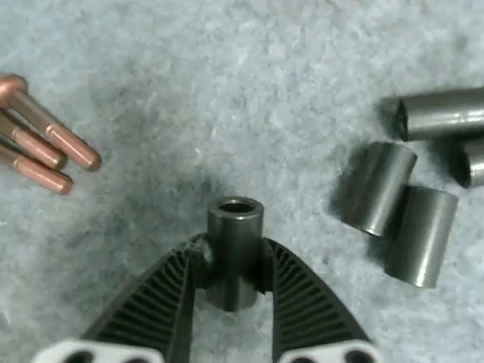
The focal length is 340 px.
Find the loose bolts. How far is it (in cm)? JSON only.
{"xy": [49, 147], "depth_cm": 17.5}
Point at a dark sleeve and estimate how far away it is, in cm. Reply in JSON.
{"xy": [235, 227], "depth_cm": 10.5}
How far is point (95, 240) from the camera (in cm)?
16.4
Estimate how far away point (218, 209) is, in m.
0.112
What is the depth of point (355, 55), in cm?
15.3
